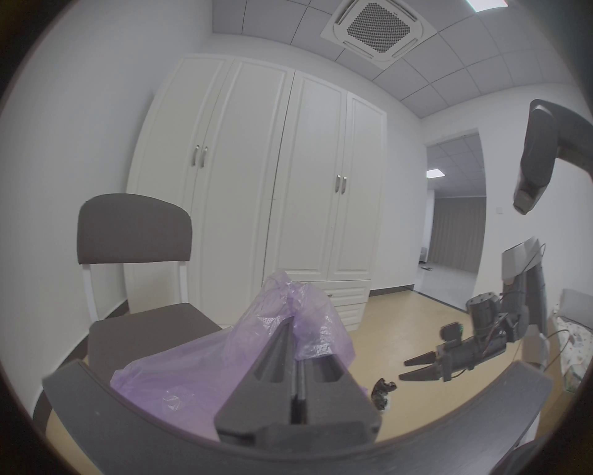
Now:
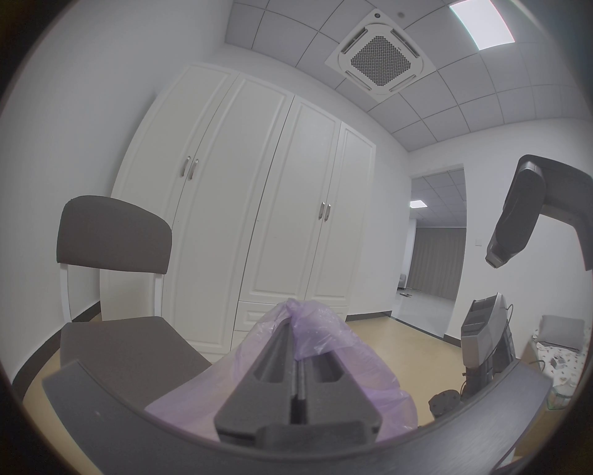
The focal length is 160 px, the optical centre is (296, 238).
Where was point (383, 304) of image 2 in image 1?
[405, 278]
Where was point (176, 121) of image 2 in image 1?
[179, 113]
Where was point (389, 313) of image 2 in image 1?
[412, 286]
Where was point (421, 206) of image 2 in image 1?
[438, 175]
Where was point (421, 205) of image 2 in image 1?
[439, 174]
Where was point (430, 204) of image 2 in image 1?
[447, 172]
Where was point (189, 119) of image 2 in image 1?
[192, 109]
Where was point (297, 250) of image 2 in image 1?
[316, 226]
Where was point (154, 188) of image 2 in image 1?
[168, 181]
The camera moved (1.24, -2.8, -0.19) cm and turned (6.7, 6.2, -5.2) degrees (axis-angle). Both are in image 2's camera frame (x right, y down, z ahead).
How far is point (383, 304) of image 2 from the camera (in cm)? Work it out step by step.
Match in image 1: (405, 278)
Lens distortion: too large to triangulate
Depth ≈ 215.8 cm
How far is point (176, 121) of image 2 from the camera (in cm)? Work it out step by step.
Match in image 1: (179, 113)
Lens distortion: too large to triangulate
Depth ≈ 59.9 cm
